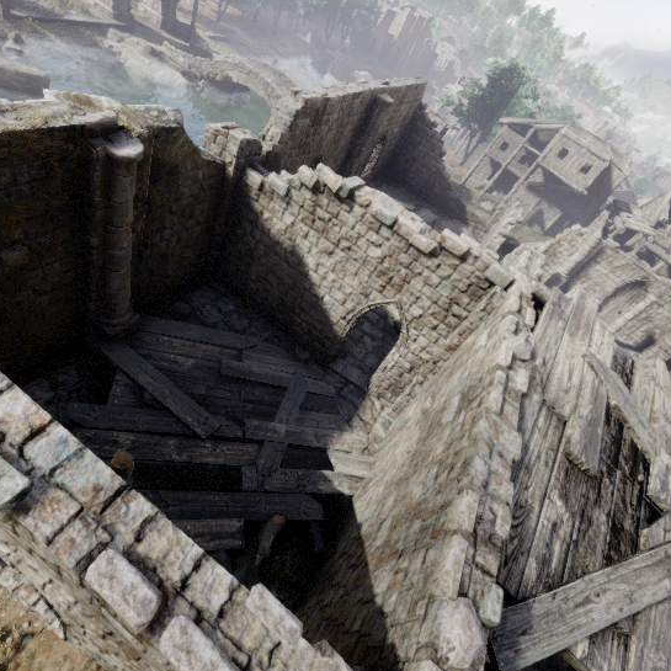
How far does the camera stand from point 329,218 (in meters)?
11.7

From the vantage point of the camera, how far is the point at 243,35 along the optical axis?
5320cm

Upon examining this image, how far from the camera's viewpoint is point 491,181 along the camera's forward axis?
38999 millimetres

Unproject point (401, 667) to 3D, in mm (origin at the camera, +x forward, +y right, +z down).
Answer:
(4445, 727, 3571)

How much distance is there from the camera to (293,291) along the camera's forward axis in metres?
13.9

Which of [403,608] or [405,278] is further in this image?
[405,278]

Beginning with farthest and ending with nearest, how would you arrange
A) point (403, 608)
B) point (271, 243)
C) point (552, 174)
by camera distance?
point (552, 174), point (271, 243), point (403, 608)

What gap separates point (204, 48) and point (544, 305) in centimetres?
4642

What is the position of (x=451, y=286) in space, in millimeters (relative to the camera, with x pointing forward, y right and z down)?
(11071, 3316, -1434)

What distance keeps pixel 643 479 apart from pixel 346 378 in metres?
9.16

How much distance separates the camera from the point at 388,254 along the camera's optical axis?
11.5 metres

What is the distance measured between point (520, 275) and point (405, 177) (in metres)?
21.5

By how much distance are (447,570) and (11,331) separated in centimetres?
1012

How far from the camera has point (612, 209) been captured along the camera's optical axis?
3853cm

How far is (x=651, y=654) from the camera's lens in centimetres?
627

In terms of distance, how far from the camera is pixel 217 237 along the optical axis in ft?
45.1

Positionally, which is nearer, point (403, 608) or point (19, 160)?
point (403, 608)

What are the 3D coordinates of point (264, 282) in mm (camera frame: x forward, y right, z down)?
(14366, -2582, -1973)

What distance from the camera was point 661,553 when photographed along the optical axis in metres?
6.93

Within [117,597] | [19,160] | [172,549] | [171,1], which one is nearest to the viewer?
[117,597]

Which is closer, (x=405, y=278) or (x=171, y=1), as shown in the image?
(x=405, y=278)

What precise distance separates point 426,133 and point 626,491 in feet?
84.9

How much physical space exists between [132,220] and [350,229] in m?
5.73
